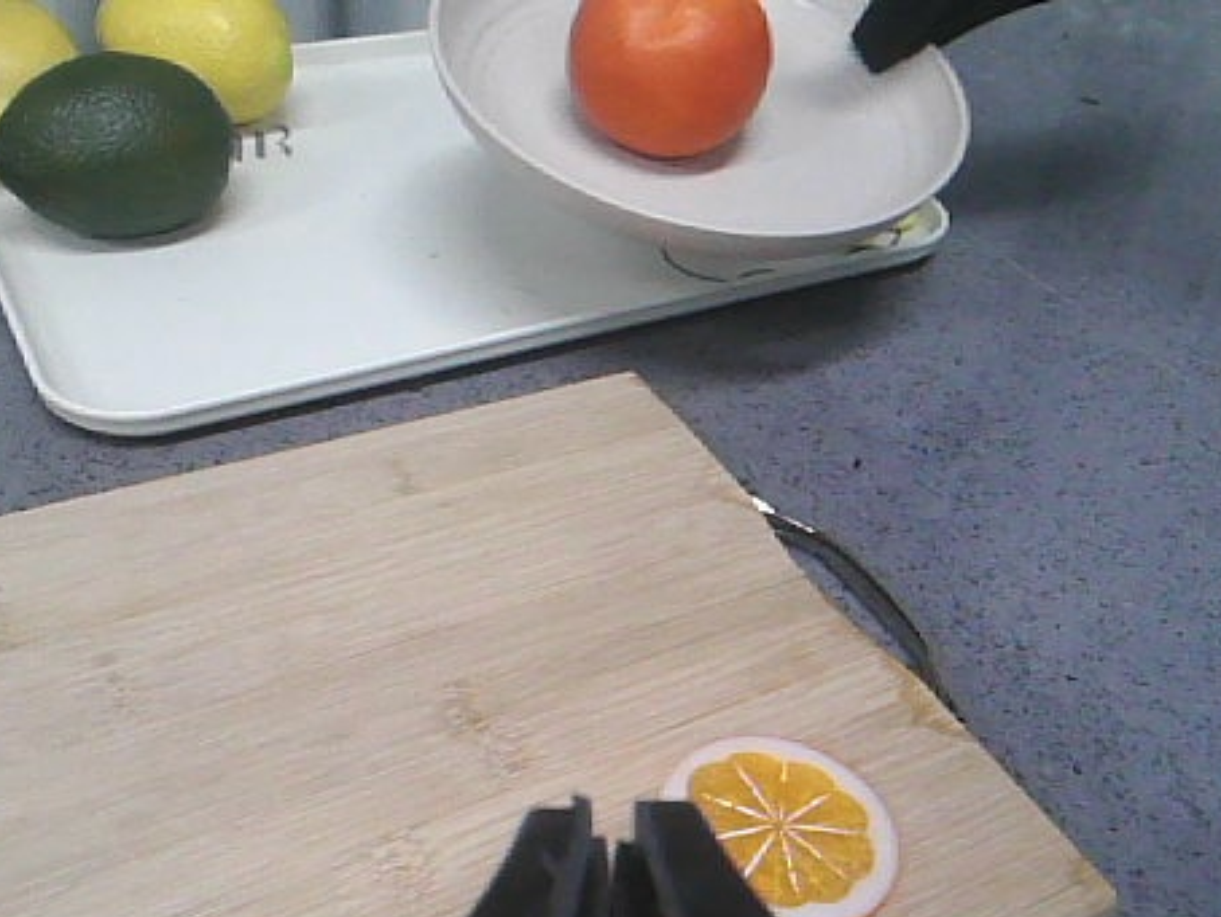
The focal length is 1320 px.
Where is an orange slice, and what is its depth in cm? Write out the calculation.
Location: (808, 832)
Endpoints: (718, 740), (876, 909)
Size in pixels = √((876 - 718)² + (909 - 740)²) = 231 px
Actual size ≈ 5.7 cm
Depth = focal length × actual size / size in pixels = 1320 × 5.7 / 231 = 32.6 cm
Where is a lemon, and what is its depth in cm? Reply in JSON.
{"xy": [235, 41], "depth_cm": 54.5}
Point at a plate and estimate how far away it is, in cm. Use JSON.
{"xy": [843, 149], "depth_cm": 50.5}
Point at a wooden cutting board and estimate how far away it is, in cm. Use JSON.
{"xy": [138, 778], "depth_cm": 31.4}
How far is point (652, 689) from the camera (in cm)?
34.9
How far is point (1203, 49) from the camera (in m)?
0.79
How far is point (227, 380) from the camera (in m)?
0.45
